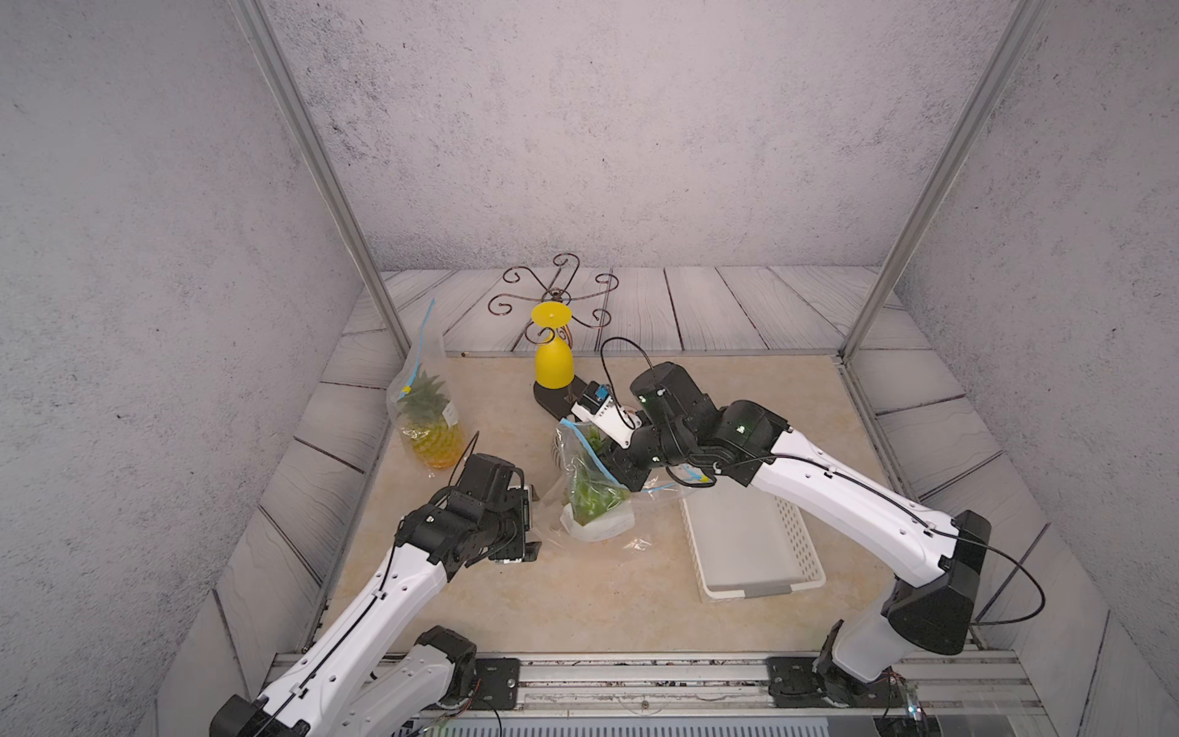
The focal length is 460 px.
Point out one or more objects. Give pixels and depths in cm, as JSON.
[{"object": "copper wire glass stand", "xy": [558, 395], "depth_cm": 111.8}, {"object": "aluminium mounting rail", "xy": [508, 687], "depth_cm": 74.0}, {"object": "white perforated plastic basket", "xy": [743, 543], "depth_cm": 87.8}, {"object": "yellow plastic wine glass", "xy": [554, 358], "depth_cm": 91.9}]
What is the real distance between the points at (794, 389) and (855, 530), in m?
0.76
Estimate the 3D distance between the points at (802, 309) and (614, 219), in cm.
53.8
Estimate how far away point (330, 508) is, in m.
0.93
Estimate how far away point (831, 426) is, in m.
1.08
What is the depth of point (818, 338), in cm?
124.6
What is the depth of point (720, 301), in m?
1.16
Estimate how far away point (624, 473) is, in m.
0.60
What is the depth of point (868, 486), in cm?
45.5
